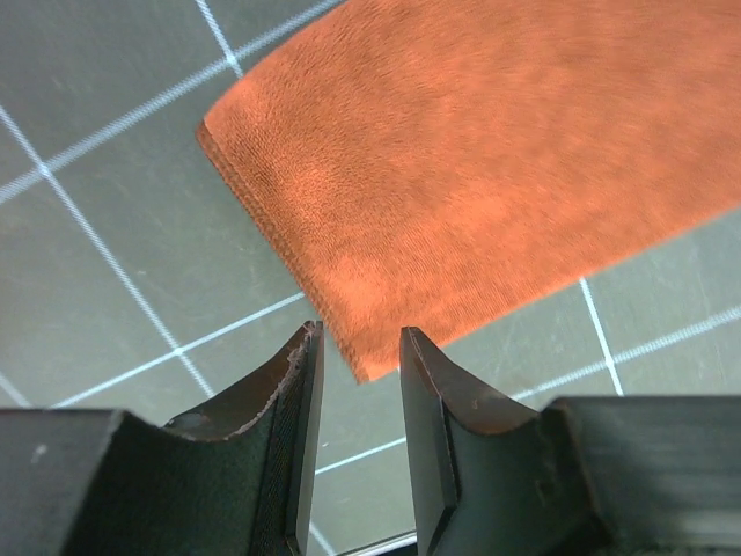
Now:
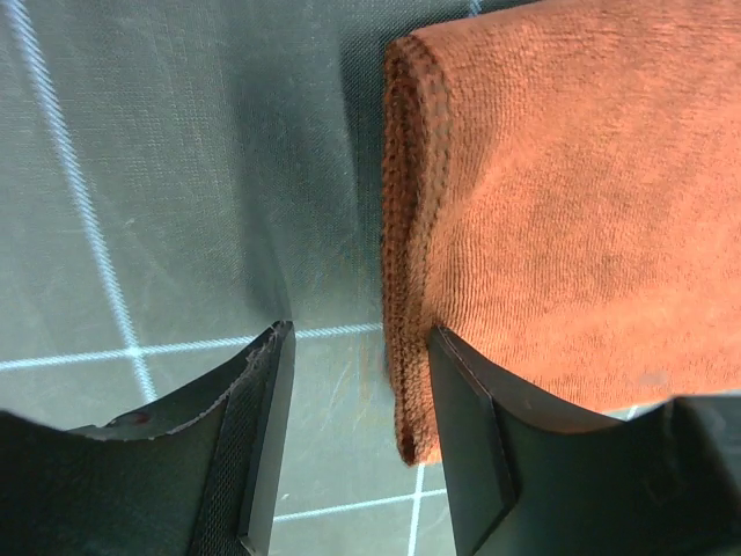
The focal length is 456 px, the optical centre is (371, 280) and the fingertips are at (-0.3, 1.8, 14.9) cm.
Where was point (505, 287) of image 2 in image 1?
[350, 229]
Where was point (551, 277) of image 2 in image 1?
[376, 210]
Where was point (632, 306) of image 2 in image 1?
[458, 208]
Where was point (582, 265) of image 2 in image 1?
[395, 194]
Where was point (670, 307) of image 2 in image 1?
[496, 198]
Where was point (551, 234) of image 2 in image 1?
[357, 183]
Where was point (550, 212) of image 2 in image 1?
[346, 169]
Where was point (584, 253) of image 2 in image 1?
[390, 185]
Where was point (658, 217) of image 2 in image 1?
[425, 142]
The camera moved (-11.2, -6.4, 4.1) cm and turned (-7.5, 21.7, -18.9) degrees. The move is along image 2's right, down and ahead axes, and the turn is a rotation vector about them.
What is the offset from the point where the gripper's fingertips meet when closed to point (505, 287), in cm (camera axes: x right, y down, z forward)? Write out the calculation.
Same point in image 1: (350, 229)
Lens distortion: small
Corrected for the turn = (350, 229) rotated by (7.5, -21.7, 18.9) degrees = (196, 125)
Shift in x = 196 - 505 = -309 px
Pixels from centre = 196 - 371 = -175 px
Depth = (focal length * move right - pixels from centre * move ahead) / shift = (456 * (-11.2) - (-175) * 4.1) / (-309) = (-5107.2 - (-717.5)) / (-309) = -4389.7 / (-309) = 14.2 cm
Right of the camera = (x - centre x) * depth / focal length = (505 - 371) * 14.2 / 456 = 4.2 cm
Down from the camera = (y - centre y) * depth / focal length = (287 - 280) * 14.2 / 456 = 0.2 cm
From the fingertips = (right, down, depth) - fingertips = (4.2, 0.2, 14.2) - (-0.3, 1.8, 14.9) = (4.5, -1.6, -0.7) cm
Is that point where the fingertips would close? maybe
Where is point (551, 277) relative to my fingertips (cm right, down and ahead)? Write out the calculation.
Same point in image 1: (376, 210)
Lens distortion: small
Corrected for the turn = (376, 210) rotated by (7.5, -21.7, 18.9) degrees = (232, 117)
Shift in x = 232 - 551 = -319 px
Pixels from centre = 232 - 371 = -139 px
Depth = (focal length * move right - pixels from centre * move ahead) / shift = (456 * (-11.2) - (-139) * 4.1) / (-319) = (-5107.2 - (-569.9)) / (-319) = -4537.3 / (-319) = 14.2 cm
Right of the camera = (x - centre x) * depth / focal length = (551 - 371) * 14.2 / 456 = 5.6 cm
Down from the camera = (y - centre y) * depth / focal length = (277 - 280) * 14.2 / 456 = -0.1 cm
From the fingertips = (right, down, depth) - fingertips = (5.6, -0.1, 14.2) - (-0.3, 1.8, 14.9) = (5.9, -1.9, -0.7) cm
Is that point where the fingertips would close? no
